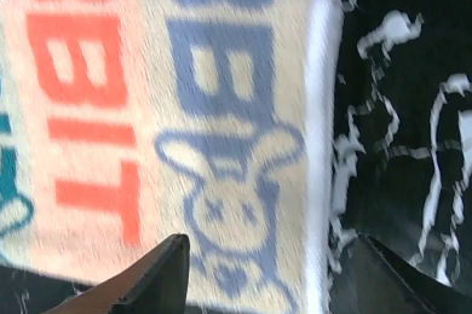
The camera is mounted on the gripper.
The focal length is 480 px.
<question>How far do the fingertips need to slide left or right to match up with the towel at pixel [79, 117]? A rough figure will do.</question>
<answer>Left by 8 centimeters.</answer>
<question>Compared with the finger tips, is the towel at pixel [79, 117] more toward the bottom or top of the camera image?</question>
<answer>Top.</answer>
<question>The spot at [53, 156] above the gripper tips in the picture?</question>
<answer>Yes.</answer>
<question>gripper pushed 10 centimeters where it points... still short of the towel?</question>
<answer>No.</answer>
